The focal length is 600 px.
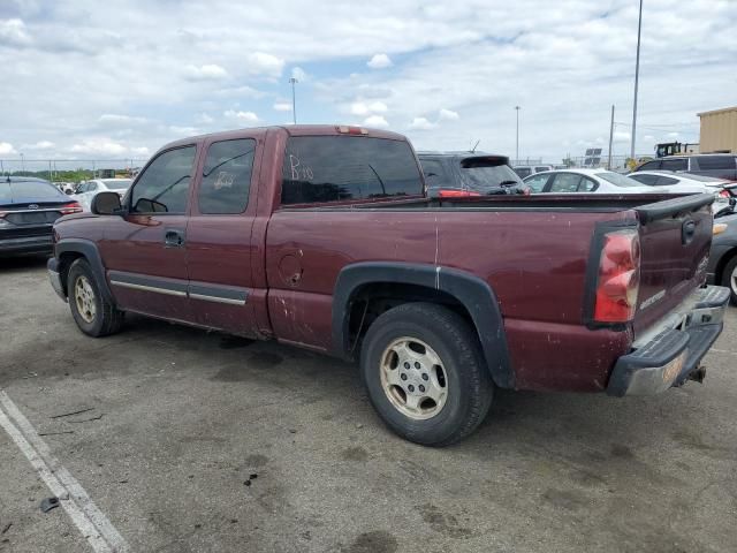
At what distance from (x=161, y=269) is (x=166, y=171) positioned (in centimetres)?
80

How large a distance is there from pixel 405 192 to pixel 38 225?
25.0ft

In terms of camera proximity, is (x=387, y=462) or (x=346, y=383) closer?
(x=387, y=462)

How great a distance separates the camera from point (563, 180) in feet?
38.6

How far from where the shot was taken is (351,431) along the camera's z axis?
363cm

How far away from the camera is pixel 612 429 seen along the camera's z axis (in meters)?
3.60

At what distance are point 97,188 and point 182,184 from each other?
15.2 meters

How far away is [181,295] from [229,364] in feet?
2.45

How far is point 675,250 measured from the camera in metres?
3.22

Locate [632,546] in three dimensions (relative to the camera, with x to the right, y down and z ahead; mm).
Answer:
(1096, 1120, 2484)

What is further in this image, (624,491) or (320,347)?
(320,347)

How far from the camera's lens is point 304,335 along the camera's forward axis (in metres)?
3.81

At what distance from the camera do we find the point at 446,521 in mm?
2701

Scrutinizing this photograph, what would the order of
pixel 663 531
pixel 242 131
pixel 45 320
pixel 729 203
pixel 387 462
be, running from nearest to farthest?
pixel 663 531 → pixel 387 462 → pixel 242 131 → pixel 45 320 → pixel 729 203

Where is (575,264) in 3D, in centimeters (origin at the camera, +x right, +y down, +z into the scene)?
(91, -5, 263)

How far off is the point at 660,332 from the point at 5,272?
34.2ft

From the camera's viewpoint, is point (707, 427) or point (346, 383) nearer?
point (707, 427)

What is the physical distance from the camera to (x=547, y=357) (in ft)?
9.25

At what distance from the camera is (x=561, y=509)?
276 cm

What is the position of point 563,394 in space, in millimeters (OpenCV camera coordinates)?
(1350, 817, 4145)

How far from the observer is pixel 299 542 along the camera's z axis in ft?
8.47

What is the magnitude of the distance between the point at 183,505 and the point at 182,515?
0.09 meters

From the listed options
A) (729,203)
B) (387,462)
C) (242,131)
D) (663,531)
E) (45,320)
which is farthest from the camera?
(729,203)
